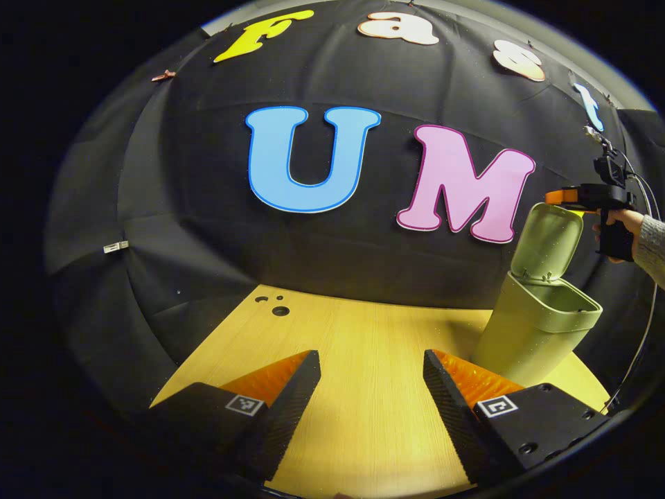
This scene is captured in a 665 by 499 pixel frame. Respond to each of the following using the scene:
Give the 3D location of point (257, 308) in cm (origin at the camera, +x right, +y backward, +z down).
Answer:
(-25.2, -67.6, 21.2)

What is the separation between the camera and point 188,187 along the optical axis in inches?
21.46

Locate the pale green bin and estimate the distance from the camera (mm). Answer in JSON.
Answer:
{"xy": [537, 333], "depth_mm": 227}

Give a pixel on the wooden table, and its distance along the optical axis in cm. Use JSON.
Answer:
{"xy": [368, 333], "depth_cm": 57.8}

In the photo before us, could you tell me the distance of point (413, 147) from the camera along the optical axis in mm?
442

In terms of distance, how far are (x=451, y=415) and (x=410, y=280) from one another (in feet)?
1.866

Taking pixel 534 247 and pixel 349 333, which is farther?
pixel 349 333

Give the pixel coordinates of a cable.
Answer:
(643,342)

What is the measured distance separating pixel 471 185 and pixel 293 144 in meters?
0.450

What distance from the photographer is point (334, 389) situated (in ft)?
1.257

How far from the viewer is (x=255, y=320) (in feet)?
2.003

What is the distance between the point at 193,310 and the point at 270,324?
0.387 meters

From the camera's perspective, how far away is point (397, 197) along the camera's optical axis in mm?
506

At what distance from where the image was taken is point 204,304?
0.744 metres

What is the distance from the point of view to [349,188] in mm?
504

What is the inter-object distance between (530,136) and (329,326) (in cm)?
86.3

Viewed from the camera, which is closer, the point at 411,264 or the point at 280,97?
the point at 280,97

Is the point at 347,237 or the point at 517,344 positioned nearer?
the point at 517,344

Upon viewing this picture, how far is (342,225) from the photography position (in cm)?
56.0

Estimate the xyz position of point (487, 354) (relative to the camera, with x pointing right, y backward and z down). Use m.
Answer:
(0.339, -0.356, 0.273)
